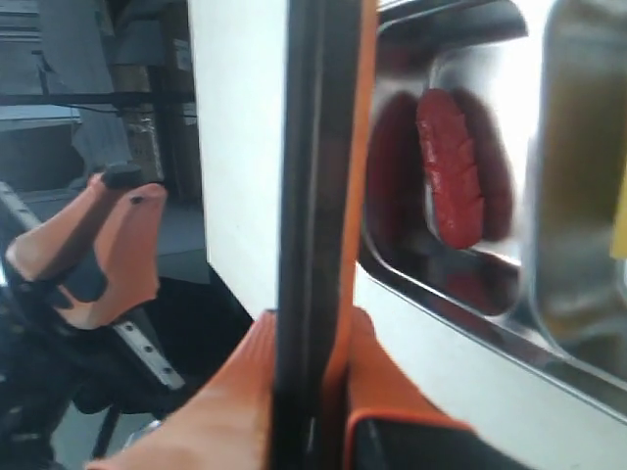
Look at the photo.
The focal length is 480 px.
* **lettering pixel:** No lettering visible
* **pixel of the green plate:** No green plate visible
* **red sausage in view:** Yes
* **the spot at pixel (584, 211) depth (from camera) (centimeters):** 19
